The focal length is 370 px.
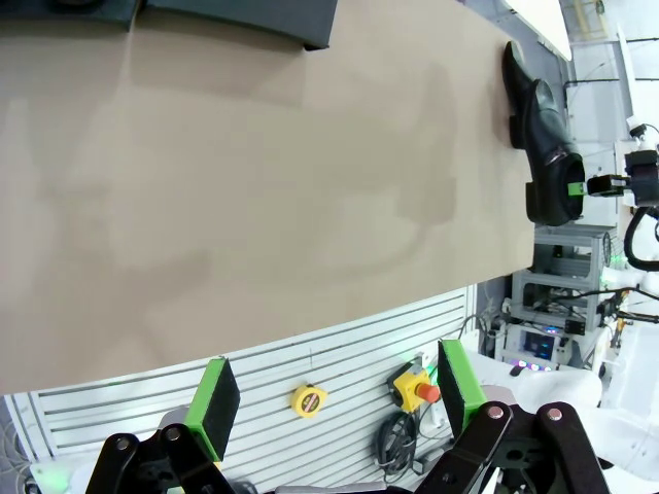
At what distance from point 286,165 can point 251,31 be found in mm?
176

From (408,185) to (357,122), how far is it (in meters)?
0.133

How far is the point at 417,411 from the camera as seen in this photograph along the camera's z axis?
82.3cm

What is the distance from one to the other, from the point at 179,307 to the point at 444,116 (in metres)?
0.526

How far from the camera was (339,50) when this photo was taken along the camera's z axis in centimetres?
47.1

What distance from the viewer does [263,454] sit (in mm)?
621

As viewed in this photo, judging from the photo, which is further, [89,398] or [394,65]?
[394,65]

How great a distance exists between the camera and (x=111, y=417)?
458mm

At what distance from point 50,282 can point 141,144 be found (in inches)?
6.64

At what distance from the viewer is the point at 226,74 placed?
15.15 inches

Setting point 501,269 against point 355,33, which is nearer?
point 355,33

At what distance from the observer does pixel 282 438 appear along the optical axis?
643 millimetres

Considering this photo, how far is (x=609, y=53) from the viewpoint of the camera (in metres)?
2.489

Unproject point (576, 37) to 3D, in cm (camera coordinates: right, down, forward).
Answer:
(260.5, -229.6, 289.5)

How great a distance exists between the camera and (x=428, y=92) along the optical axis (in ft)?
1.919

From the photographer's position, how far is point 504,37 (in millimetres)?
737

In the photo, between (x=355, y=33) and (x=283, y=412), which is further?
(x=283, y=412)

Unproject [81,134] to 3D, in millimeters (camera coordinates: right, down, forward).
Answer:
(-248, -118, 302)

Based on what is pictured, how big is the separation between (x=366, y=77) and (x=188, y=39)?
0.259 m

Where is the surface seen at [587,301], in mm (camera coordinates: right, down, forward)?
(1776, 332, 2166)

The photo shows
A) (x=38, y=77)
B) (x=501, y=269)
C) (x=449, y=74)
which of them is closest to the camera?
(x=38, y=77)

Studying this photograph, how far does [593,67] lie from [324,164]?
3.788 metres

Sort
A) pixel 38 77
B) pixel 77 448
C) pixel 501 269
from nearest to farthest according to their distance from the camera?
pixel 38 77
pixel 77 448
pixel 501 269
